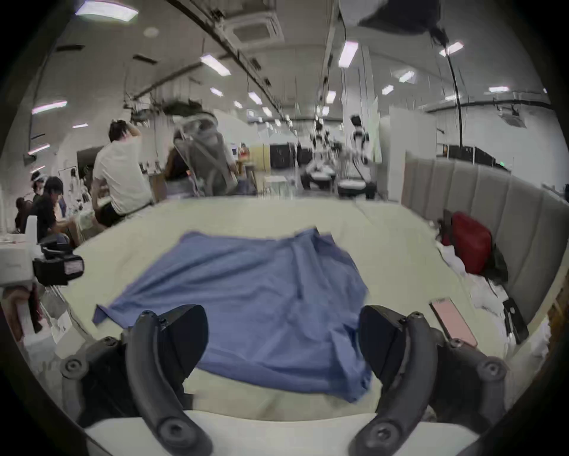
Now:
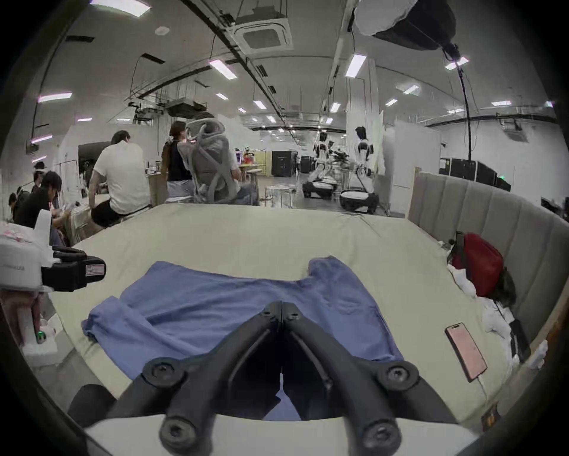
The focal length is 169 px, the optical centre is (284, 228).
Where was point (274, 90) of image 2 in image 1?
[269, 83]
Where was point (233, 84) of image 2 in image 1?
[227, 80]
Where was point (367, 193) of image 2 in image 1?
[364, 182]
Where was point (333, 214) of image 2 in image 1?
[326, 201]
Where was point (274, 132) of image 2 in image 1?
[272, 125]
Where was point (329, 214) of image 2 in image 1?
[323, 201]
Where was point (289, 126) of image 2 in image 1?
[286, 118]
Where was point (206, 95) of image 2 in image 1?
[201, 92]
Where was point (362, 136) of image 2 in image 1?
[357, 124]
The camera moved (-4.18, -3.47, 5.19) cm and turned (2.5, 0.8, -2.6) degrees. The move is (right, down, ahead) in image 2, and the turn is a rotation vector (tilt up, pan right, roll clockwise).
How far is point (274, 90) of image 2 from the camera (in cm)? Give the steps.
In image 1: (269, 83)
Lens distortion: too large to triangulate
Estimated depth ≈ 589.0 cm
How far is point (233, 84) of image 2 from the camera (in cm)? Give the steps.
In image 1: (227, 80)
Lens distortion: too large to triangulate
Estimated depth ≈ 497.0 cm
